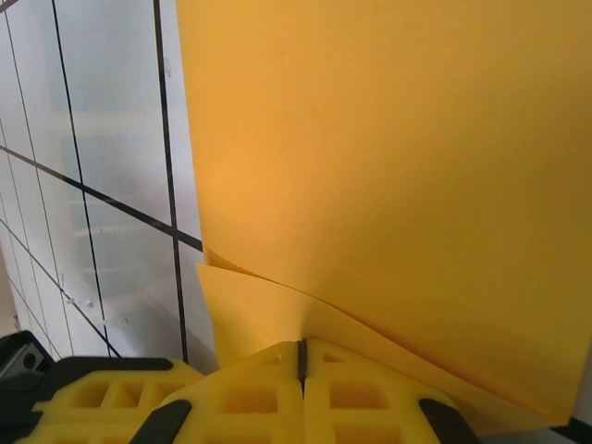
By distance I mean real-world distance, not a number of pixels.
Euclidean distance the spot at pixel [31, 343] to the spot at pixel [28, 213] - 230 mm.
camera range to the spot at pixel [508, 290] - 58 mm.
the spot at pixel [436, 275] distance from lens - 65 mm.
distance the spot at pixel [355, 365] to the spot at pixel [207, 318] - 71 mm.
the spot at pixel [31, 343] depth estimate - 148 mm.
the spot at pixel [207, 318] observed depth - 130 mm.
